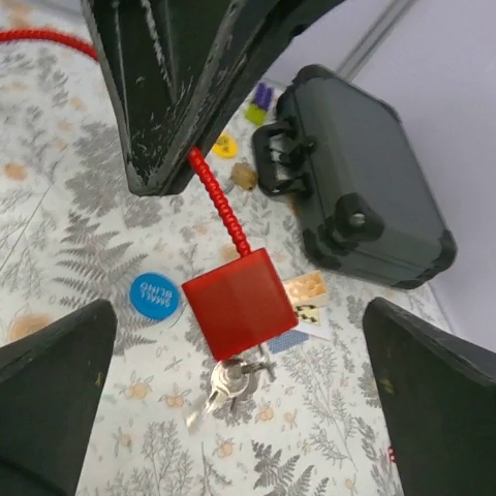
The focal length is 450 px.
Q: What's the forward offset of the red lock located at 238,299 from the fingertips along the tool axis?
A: about 8 millimetres
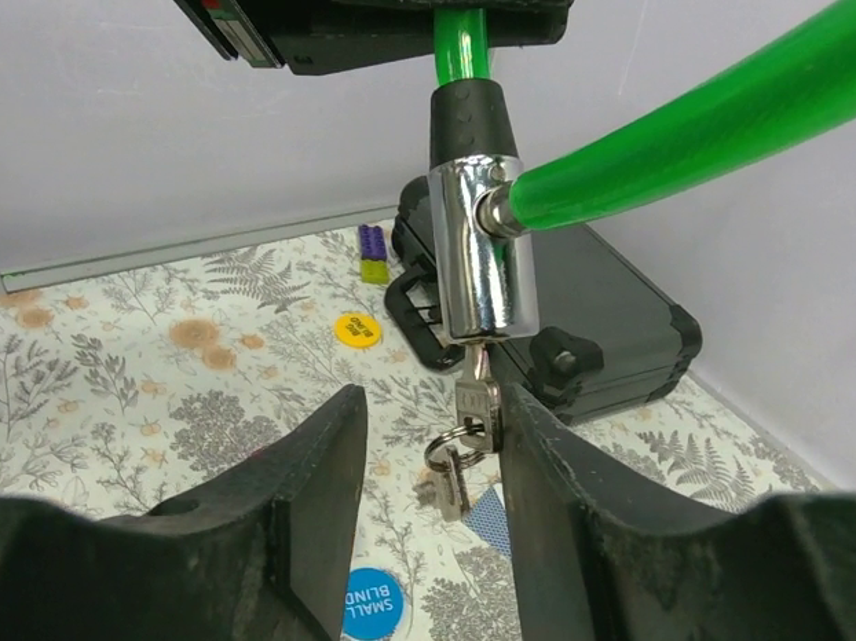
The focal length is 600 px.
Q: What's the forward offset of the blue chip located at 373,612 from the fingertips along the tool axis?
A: about 27 millimetres
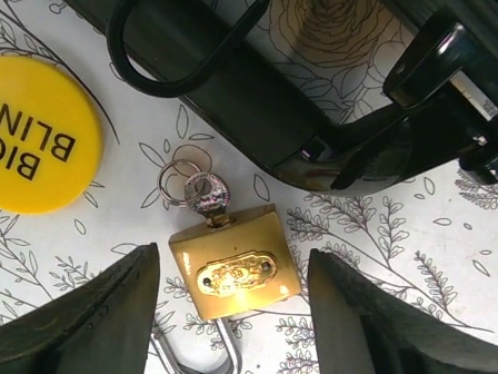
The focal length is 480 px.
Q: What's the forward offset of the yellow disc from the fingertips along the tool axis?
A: about 30 millimetres
